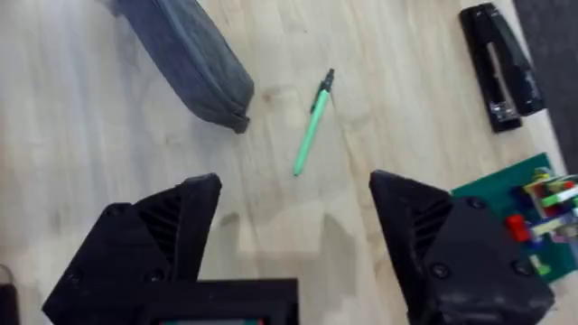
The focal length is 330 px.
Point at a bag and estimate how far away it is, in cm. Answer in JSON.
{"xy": [200, 66], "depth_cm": 31.8}
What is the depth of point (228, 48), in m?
0.365
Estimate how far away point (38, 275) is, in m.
0.342
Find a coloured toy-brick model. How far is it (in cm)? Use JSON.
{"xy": [546, 197], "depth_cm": 35.7}
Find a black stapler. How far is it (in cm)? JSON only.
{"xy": [507, 79], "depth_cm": 43.2}
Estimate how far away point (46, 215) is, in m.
0.353
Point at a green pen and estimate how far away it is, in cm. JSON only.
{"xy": [323, 90], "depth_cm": 41.9}
